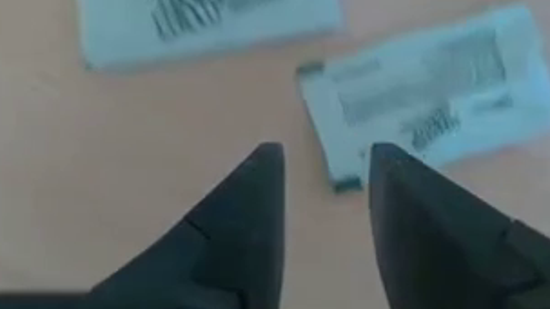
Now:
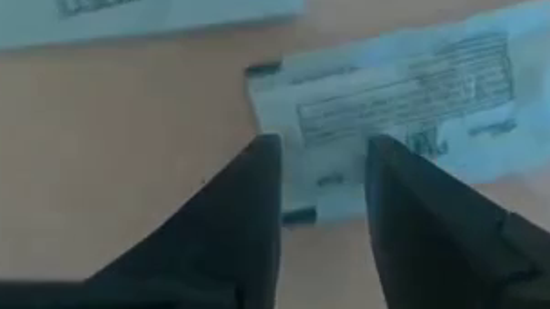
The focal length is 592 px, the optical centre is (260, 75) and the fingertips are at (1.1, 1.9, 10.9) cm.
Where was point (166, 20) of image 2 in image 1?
[236, 37]
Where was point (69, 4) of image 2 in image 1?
[164, 29]
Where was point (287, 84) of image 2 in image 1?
[329, 78]
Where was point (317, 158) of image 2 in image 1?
[357, 134]
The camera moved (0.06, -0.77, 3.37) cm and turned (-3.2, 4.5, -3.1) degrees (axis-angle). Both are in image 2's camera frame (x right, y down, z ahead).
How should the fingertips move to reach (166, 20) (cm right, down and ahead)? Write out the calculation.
Same point in image 1: (236, 37)
Lens distortion: small
Without the rotation = (236, 37) rotated by (3.2, -4.5, 3.1) degrees = (192, 1)
Parallax in x = 192 - 166 = 26 px
Pixels from centre = 192 - 260 = -68 px
Depth = (focal length × move right - pixels from centre × move ahead) / parallax = (592 × 0.06 - (-68) × 3.37) / 26 = (35.52 - (-229.16)) / 26 = 264.68 / 26 = 10.2 cm
Right of the camera = (x - centre x) × depth / focal length = (166 - 260) × 10.2 / 592 = -1.6 cm
Down from the camera = (y - centre y) × depth / focal length = (20 - 75) × 10.2 / 592 = -0.9 cm
From the fingertips = (right, down, depth) - fingertips = (-1.6, -0.9, 10.2) - (1.1, 1.9, 10.9) = (-2.7, -2.8, -0.7) cm
Is that point where the fingertips would close? no
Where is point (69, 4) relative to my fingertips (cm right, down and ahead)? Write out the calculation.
Same point in image 1: (164, 29)
Lens distortion: small
Without the rotation = (164, 29) rotated by (3.2, -4.5, 3.1) degrees = (118, -12)
Parallax in x = 118 - 69 = 49 px
Pixels from centre = 118 - 260 = -142 px
Depth = (focal length × move right - pixels from centre × move ahead) / parallax = (592 × 0.06 - (-142) × 3.37) / 49 = (35.52 - (-478.54)) / 49 = 514.06 / 49 = 10.5 cm
Right of the camera = (x - centre x) × depth / focal length = (69 - 260) × 10.5 / 592 = -3.4 cm
Down from the camera = (y - centre y) × depth / focal length = (4 - 75) × 10.5 / 592 = -1.3 cm
From the fingertips = (right, down, depth) - fingertips = (-3.4, -1.3, 10.5) - (1.1, 1.9, 10.9) = (-4.5, -3.2, -0.4) cm
Is that point where the fingertips would close? no
